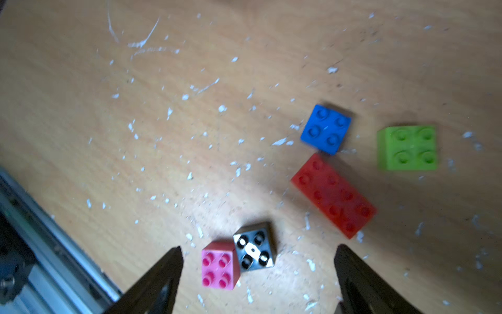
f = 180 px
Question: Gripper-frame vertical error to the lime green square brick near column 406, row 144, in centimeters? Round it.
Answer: Up 4 centimeters.

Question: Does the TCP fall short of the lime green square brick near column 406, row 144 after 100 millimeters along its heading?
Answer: No.

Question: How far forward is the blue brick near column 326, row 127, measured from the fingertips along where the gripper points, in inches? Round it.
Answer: 3 inches.

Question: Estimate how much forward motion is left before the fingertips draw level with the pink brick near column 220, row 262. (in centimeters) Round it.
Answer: 4 centimeters.

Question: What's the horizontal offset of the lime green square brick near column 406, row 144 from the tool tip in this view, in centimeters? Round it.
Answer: Right 12 centimeters.

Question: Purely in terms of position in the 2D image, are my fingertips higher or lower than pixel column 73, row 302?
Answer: Higher.

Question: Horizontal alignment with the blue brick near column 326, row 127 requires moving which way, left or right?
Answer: Right.

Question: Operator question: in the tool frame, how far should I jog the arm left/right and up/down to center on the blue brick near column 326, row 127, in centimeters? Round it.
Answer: Right 6 centimeters, up 4 centimeters.

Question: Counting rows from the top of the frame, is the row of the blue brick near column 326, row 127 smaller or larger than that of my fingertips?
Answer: Smaller.

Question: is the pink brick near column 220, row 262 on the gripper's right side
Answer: No.

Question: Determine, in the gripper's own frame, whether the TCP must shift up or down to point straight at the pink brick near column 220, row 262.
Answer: Down.

